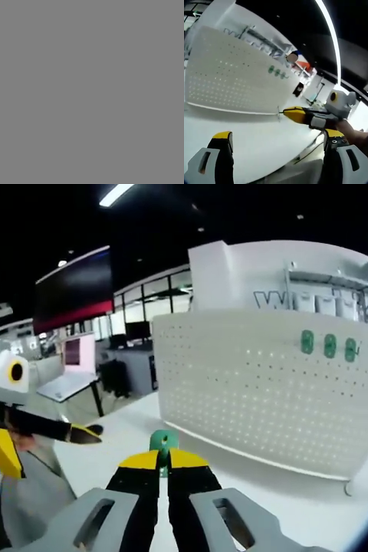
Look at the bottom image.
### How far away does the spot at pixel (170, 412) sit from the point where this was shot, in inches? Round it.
I'd estimate 21 in.

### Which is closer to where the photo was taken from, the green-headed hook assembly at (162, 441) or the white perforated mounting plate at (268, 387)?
The green-headed hook assembly.

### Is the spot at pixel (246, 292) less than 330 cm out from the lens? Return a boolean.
True

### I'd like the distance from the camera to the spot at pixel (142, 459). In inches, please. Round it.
Close to 3 in.

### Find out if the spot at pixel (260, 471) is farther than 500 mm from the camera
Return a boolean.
False

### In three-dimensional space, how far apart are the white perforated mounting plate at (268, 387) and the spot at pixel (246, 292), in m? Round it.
I get 2.68 m.

